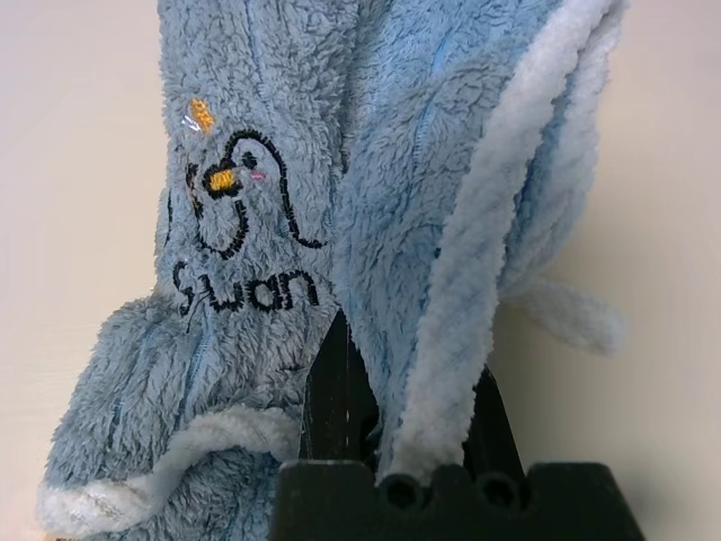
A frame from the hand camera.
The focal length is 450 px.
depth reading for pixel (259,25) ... 0.081m.
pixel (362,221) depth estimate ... 0.086m.
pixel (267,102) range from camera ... 0.083m.
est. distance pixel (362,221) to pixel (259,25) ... 0.041m.
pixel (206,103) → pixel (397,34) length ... 0.039m.
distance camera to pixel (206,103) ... 0.081m.
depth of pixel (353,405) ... 0.082m.
